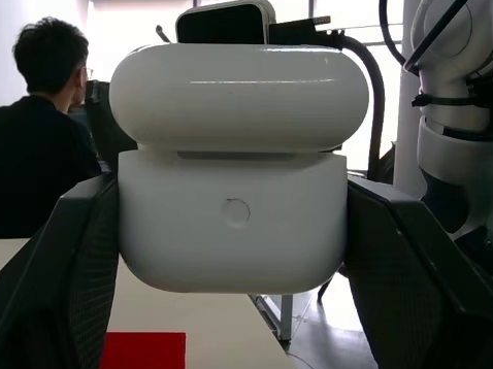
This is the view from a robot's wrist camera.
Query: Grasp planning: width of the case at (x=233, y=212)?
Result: 49mm
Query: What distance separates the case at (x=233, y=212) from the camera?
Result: 86mm
